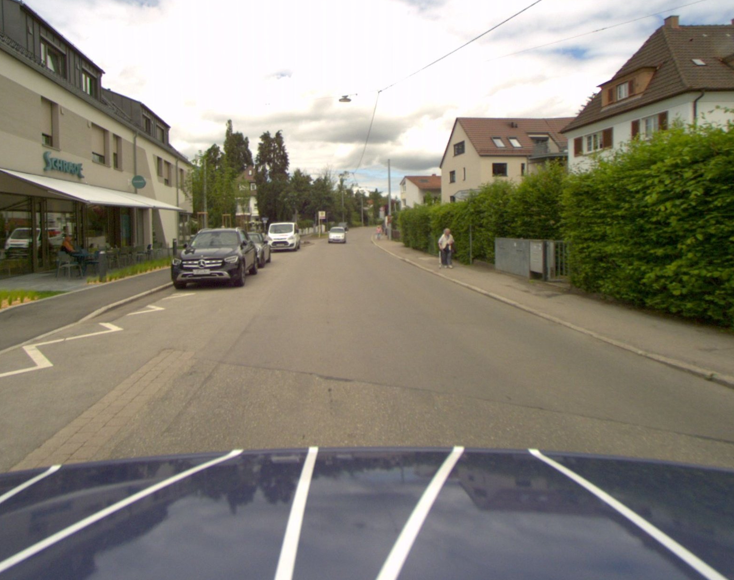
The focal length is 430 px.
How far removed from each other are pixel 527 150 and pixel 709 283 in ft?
134

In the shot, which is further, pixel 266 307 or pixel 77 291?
pixel 77 291

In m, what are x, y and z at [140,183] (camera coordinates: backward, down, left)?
(-21.03, -5.60, 12.14)

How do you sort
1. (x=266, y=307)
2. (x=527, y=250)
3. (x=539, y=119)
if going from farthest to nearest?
(x=539, y=119) > (x=527, y=250) > (x=266, y=307)

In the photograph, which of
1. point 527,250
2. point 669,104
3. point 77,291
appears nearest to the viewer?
point 77,291

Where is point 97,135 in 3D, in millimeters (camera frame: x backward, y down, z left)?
(-17592, -6999, 12410)

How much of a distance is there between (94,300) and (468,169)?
41.5 m

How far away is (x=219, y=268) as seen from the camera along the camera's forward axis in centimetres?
1067

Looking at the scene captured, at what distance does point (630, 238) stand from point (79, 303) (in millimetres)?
11276

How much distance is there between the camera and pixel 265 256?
17.0 meters

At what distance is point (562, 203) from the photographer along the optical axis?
10669 mm

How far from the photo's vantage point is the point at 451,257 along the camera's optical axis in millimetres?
16759

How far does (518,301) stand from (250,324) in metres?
6.35

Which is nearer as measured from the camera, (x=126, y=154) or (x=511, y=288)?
(x=511, y=288)

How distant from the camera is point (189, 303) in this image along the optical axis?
974cm

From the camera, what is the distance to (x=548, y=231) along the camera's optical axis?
1269 cm

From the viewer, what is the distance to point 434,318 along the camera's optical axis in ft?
28.1

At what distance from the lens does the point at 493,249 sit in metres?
15.3

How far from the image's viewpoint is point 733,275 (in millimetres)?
6680

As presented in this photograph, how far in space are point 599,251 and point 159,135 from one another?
30.2m

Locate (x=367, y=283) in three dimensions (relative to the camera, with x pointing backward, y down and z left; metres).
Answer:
(-13.33, -0.24, 0.09)

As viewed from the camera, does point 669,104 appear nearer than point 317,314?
No

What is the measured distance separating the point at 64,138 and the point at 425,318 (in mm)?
15094
